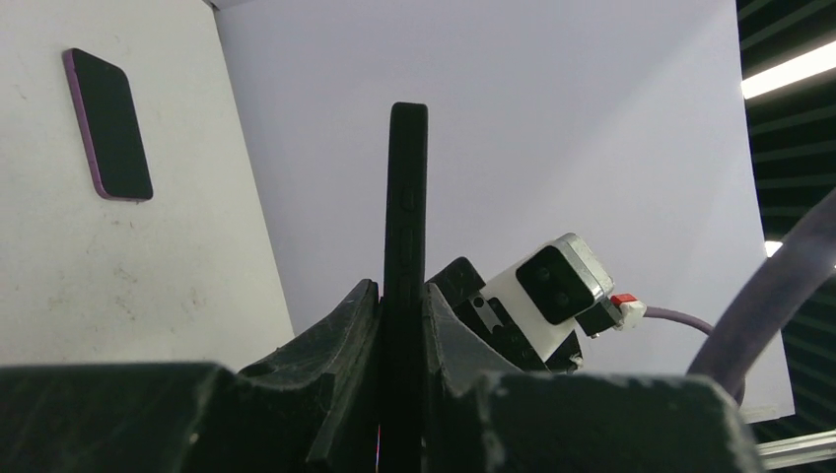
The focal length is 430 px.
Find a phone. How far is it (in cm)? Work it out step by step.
Pixel: (100, 89)
Opposite edges: (91, 54), (127, 199)
Size in the image = √((127 - 91)² + (199 - 54)²) = 149 px
Physical size ≈ 14.9 cm
Depth = focal length × physical size / size in the image = 430 × 14.9 / 149 = 43.0 cm
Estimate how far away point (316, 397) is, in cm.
5.5
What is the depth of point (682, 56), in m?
0.79
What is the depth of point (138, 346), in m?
0.41
